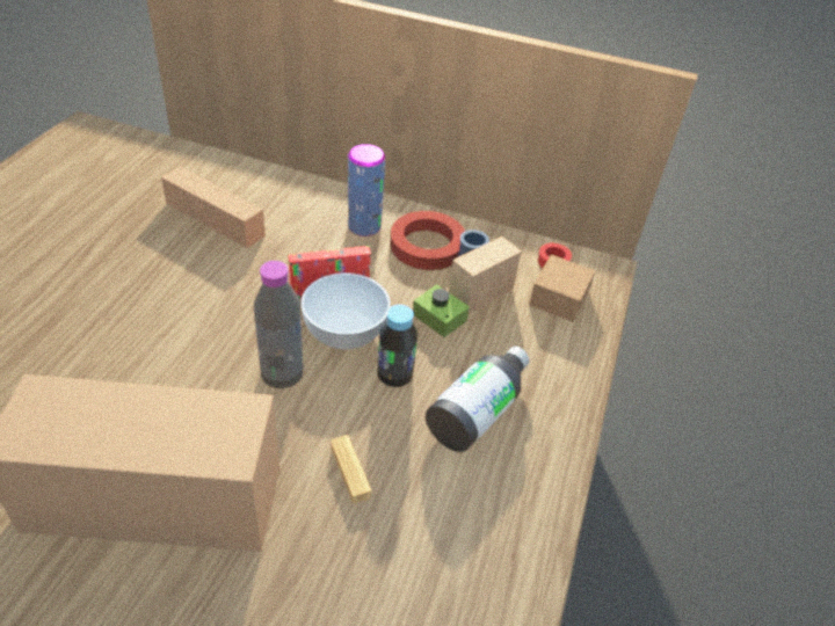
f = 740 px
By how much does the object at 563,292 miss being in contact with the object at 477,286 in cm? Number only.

3.1

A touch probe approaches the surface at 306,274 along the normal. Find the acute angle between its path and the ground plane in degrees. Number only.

0

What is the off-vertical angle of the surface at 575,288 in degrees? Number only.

90

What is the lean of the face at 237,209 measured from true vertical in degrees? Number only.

89

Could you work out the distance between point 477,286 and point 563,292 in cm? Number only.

12.0

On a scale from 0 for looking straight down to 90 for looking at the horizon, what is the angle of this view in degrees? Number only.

46

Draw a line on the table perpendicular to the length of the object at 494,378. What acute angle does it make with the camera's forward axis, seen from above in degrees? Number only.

51

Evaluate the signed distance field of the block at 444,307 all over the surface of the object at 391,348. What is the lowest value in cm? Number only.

7.0

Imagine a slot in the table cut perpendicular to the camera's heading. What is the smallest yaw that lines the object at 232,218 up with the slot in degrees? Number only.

35

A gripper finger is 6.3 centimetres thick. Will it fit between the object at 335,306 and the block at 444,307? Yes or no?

no

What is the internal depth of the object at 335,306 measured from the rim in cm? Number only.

4.8

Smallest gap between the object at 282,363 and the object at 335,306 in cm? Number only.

2.4

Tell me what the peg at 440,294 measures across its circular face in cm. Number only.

2.4

